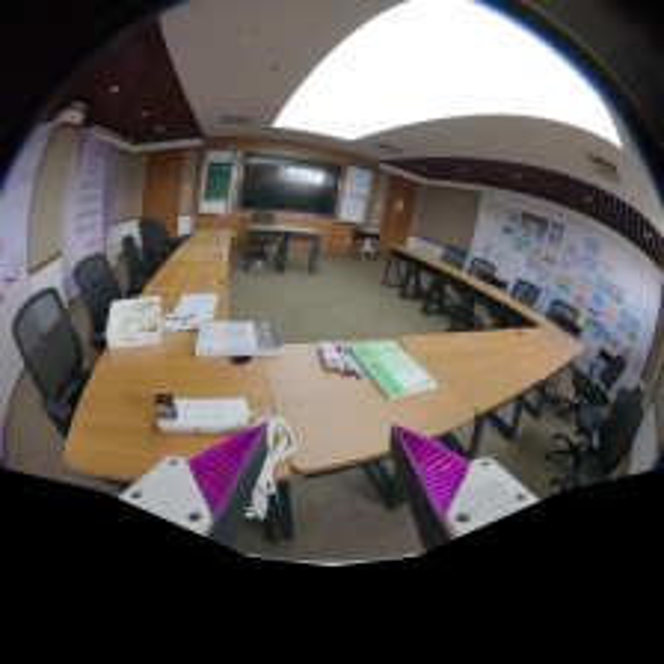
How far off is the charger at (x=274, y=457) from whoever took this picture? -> 48.1cm
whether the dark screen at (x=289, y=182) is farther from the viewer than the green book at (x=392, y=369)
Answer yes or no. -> yes
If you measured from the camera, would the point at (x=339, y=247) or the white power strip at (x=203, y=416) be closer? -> the white power strip at (x=203, y=416)
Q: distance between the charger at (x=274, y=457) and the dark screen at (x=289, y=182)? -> 591.6cm
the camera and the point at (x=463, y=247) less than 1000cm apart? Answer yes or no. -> yes
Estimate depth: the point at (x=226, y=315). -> 102.8cm
